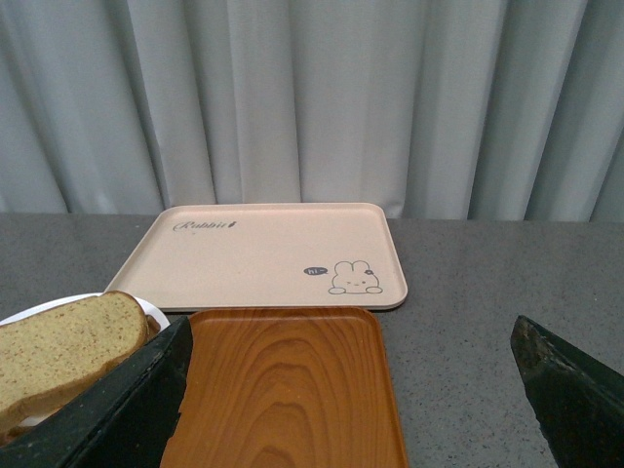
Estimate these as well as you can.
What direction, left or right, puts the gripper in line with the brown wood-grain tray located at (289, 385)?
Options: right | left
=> left
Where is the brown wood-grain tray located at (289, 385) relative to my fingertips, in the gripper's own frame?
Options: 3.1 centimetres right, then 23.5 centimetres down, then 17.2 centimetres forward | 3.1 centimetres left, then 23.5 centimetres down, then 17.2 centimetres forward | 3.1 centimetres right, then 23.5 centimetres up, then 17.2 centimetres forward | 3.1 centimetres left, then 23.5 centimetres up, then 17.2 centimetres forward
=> 3.1 centimetres left, then 23.5 centimetres down, then 17.2 centimetres forward
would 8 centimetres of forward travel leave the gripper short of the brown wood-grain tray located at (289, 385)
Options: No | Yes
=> Yes
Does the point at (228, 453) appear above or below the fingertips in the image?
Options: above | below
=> below
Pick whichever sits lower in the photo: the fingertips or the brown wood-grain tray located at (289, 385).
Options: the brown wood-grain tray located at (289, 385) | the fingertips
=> the brown wood-grain tray located at (289, 385)
